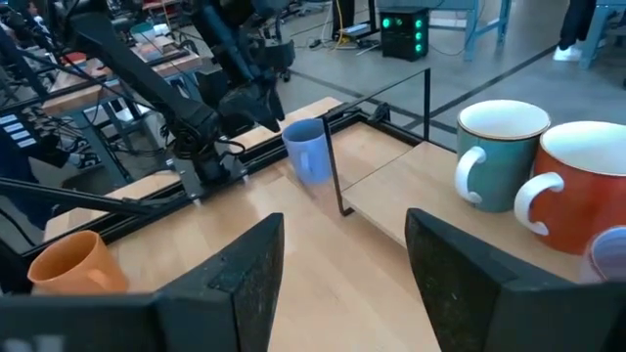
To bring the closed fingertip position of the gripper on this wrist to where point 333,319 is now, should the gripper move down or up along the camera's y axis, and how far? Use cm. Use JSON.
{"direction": "down", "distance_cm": 15.4}

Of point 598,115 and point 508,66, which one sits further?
point 508,66

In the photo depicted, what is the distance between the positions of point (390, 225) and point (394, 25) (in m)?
3.499

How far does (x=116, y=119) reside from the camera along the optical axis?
2.783 meters

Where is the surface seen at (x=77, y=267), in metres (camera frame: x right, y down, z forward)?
(-0.295, 0.114, 0.399)

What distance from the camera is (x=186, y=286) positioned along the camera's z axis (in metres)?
0.061

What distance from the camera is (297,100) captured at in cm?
309.3

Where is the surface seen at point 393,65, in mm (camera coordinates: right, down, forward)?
(865, -1185, 3381)

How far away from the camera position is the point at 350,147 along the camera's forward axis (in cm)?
68.4

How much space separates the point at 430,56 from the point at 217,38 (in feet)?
11.262

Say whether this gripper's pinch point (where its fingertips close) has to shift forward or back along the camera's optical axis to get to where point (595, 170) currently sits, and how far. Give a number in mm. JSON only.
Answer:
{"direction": "forward", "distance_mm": 183}

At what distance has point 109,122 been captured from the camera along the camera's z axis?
9.332 ft

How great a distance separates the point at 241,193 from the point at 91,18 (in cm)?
38.0

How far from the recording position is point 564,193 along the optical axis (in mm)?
303

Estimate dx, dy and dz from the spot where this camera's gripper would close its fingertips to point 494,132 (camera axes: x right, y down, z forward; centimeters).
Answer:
(19.4, -6.8, 24.8)

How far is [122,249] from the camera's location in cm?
56.1

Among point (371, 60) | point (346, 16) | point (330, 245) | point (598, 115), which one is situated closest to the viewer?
point (330, 245)

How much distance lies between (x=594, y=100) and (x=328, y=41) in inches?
120.33

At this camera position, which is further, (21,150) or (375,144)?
(21,150)

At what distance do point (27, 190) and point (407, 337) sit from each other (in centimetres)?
57.7

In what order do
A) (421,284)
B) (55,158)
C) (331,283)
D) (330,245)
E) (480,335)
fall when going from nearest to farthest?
(480,335) → (421,284) → (331,283) → (330,245) → (55,158)

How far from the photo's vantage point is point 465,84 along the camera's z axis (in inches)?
106.33

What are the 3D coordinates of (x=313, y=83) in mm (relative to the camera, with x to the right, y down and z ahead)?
(14, -980, 3363)

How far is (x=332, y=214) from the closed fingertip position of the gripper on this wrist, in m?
0.424

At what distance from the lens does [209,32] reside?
0.443 m

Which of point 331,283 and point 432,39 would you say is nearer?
point 331,283

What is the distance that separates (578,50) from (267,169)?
3.233 meters
